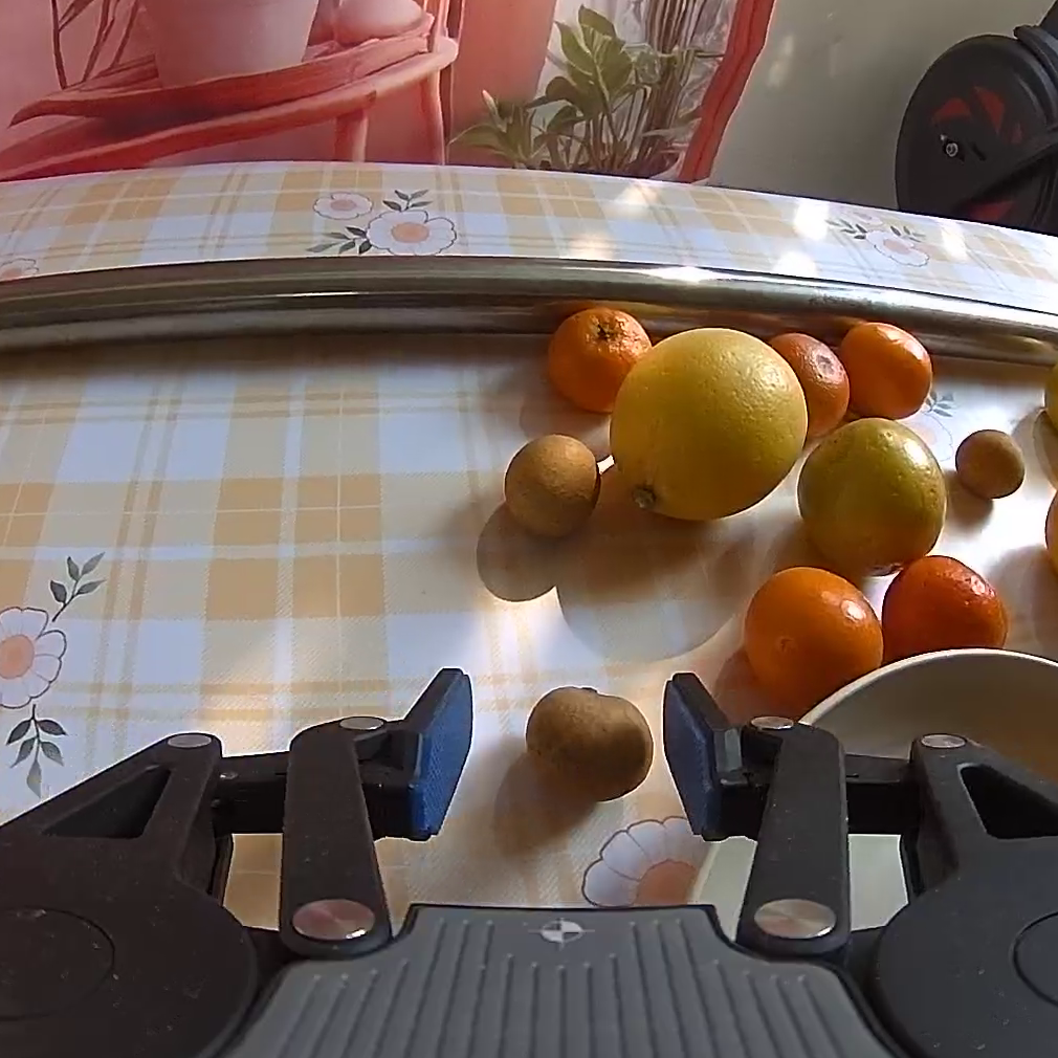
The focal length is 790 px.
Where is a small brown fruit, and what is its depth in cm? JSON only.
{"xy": [590, 741], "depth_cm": 16.3}
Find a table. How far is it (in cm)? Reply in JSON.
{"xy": [108, 477], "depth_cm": 21.0}
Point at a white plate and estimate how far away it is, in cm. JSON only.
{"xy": [1030, 739], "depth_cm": 18.9}
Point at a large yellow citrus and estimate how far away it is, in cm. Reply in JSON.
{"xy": [710, 424], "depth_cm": 20.4}
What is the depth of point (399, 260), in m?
0.254
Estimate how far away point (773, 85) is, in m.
1.260
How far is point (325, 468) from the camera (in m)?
0.227
